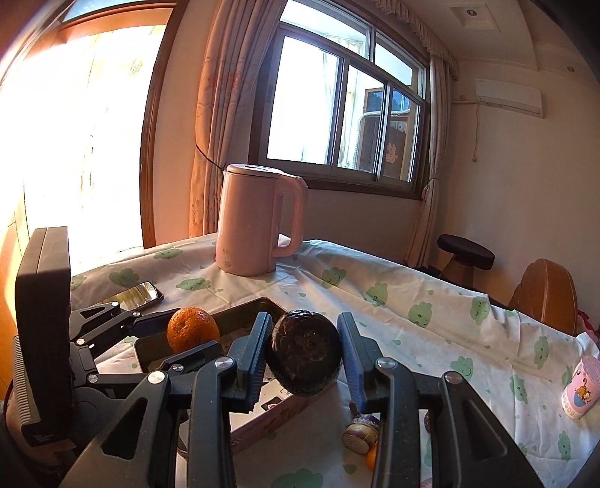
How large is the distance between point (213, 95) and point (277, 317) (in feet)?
3.19

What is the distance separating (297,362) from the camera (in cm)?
8.9

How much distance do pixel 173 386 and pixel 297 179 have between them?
39.8cm

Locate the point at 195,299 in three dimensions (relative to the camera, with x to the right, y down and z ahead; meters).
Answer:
(-0.185, 0.070, 0.364)

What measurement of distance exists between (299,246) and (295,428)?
0.34 m

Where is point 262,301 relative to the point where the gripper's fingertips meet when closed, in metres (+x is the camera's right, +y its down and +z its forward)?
(-0.058, 0.025, 0.194)

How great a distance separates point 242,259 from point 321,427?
0.34 meters

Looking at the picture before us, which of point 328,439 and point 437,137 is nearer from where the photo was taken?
point 328,439

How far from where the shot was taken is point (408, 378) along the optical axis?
0.209 feet

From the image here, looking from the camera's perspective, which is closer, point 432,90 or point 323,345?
point 323,345

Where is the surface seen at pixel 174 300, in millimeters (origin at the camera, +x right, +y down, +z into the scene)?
(-222, 72, 350)

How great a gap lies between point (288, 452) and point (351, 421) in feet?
0.25

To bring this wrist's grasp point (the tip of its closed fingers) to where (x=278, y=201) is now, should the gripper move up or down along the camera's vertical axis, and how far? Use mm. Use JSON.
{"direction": "up", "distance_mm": 149}

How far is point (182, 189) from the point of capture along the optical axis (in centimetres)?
93.8

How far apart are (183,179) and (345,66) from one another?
131.7 centimetres

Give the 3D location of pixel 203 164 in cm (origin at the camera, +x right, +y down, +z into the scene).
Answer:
(-43.9, -41.6, 88.8)

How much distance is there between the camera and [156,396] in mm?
52

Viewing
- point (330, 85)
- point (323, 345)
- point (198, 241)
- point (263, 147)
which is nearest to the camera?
point (323, 345)

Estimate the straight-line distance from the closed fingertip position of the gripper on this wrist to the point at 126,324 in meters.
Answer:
0.15

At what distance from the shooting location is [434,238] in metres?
2.23

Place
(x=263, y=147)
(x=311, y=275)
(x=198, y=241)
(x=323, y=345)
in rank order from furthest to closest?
(x=263, y=147)
(x=198, y=241)
(x=311, y=275)
(x=323, y=345)

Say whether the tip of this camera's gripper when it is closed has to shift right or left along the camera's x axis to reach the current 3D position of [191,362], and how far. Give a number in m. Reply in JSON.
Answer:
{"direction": "left", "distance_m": 0.080}

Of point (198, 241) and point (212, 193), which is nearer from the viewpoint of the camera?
point (198, 241)

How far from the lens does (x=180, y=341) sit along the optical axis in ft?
0.51

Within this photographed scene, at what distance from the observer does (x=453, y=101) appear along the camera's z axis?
5.574 ft

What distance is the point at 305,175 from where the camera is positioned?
1.34 meters

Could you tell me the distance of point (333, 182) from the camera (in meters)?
1.44
